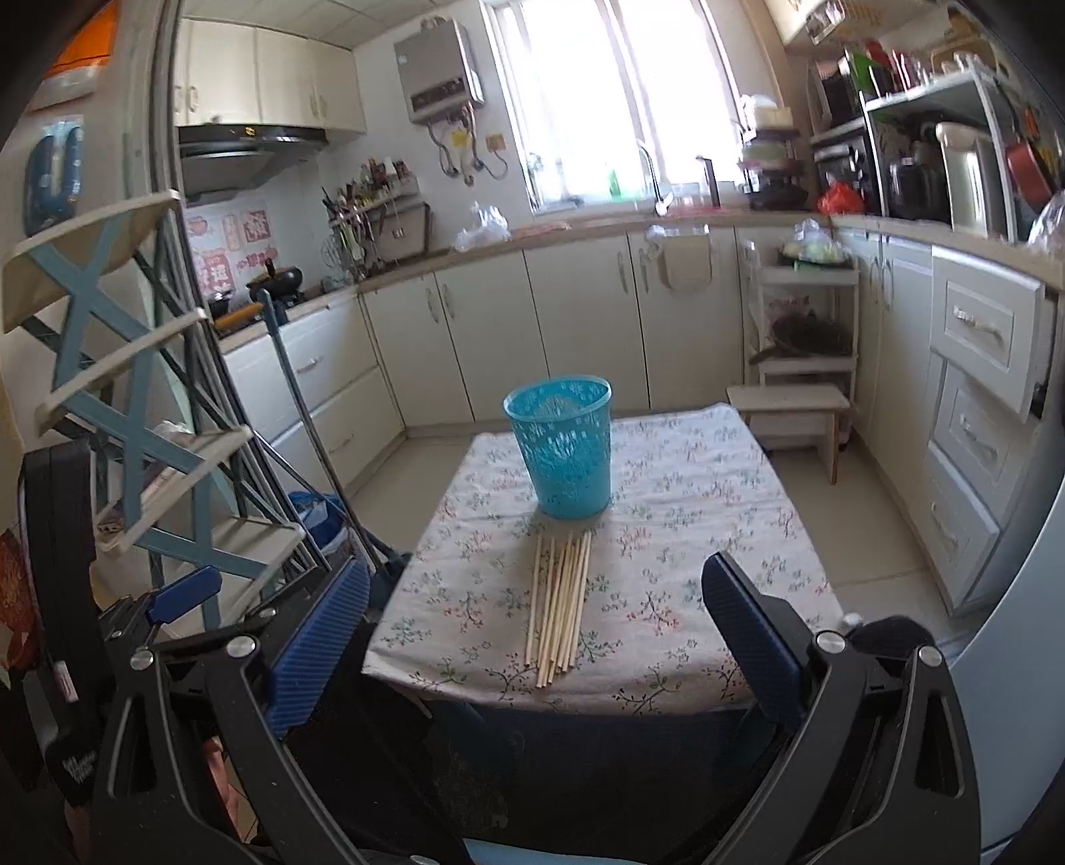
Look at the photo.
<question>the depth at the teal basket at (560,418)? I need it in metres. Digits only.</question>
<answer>0.460</answer>
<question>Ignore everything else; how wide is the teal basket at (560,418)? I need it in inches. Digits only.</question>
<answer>4.4</answer>
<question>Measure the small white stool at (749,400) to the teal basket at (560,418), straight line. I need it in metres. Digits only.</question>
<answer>0.853</answer>
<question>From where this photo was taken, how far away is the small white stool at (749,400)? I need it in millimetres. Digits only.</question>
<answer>1067</answer>
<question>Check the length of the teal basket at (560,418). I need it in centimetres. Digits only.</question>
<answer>19.3</answer>
